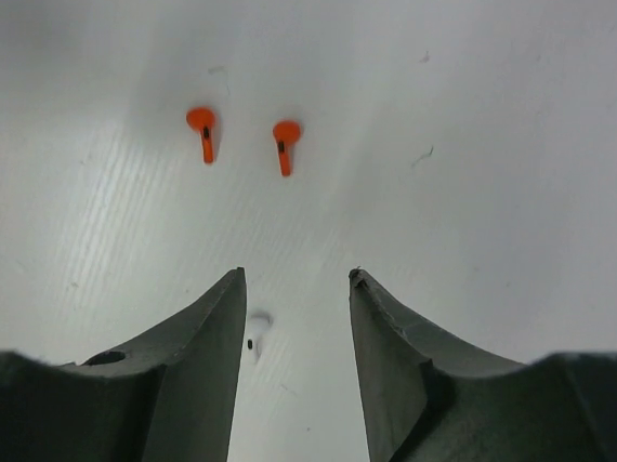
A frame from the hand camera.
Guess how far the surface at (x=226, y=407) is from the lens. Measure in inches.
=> ~4.4 in.
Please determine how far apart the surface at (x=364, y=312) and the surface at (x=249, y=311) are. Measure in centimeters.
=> ~17.2 cm.
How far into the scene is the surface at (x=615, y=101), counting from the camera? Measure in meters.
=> ~0.270 m.
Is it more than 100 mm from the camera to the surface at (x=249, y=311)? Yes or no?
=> Yes.
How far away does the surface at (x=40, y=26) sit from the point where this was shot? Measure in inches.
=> ~9.1 in.
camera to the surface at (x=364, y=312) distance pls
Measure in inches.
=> ~4.5 in.
